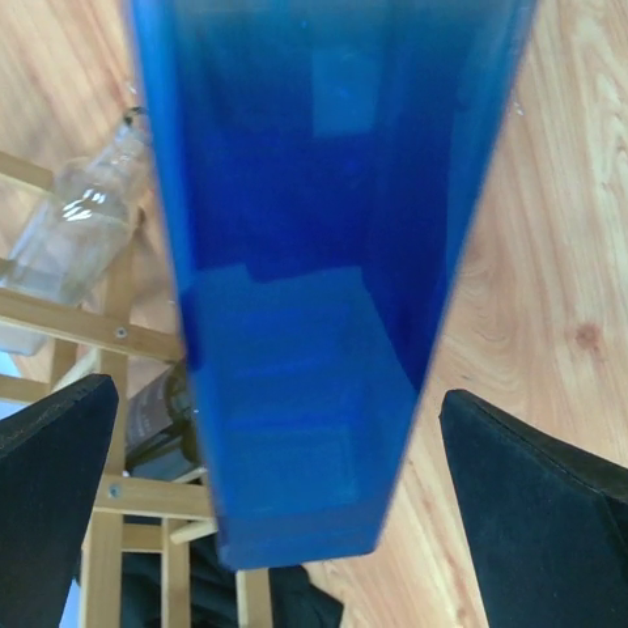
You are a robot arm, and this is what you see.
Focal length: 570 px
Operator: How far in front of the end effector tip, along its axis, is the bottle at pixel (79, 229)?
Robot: Around 7.8 inches.
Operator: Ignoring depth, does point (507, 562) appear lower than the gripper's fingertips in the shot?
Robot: Yes.
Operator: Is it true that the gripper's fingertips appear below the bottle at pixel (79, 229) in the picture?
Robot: Yes.
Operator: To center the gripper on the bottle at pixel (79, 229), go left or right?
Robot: Left.
